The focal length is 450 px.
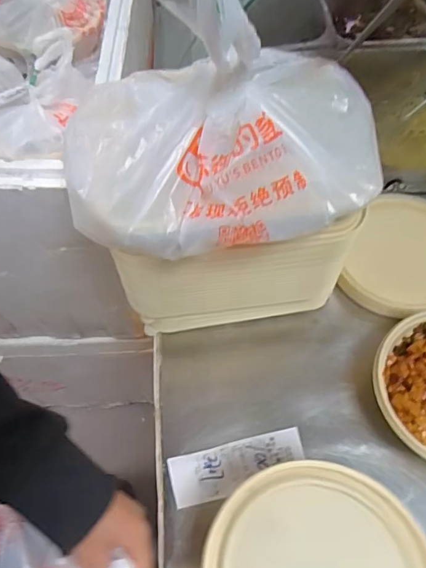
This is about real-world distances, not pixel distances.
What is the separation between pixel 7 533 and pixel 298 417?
13.14 inches

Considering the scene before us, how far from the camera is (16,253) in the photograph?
594 millimetres

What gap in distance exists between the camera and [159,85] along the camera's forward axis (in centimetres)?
38.6

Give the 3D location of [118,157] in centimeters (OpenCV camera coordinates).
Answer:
(-8.2, -10.5, 38.2)

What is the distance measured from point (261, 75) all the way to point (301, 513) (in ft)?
1.195

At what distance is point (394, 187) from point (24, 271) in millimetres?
548

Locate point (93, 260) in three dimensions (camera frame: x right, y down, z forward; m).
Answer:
(-0.165, -0.030, 0.609)

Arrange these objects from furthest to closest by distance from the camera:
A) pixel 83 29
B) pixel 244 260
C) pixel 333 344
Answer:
pixel 83 29
pixel 333 344
pixel 244 260

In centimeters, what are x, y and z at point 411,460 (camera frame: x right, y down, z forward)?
(21.9, 20.0, 51.3)

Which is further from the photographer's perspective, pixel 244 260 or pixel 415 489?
pixel 415 489

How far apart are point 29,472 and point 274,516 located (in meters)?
0.210

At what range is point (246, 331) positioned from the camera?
1.954ft

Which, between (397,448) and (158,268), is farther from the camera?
(397,448)

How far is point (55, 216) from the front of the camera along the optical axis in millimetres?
532

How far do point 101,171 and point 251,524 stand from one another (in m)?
0.328

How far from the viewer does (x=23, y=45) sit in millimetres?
703

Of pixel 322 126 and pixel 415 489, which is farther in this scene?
pixel 415 489

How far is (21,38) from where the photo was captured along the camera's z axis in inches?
27.50

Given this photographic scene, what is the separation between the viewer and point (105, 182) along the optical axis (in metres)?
0.383

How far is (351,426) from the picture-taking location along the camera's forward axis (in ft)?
1.754

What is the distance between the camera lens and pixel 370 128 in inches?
16.19

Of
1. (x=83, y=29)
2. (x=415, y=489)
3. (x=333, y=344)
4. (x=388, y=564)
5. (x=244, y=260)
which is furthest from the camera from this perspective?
(x=83, y=29)

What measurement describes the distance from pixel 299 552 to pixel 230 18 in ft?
1.297
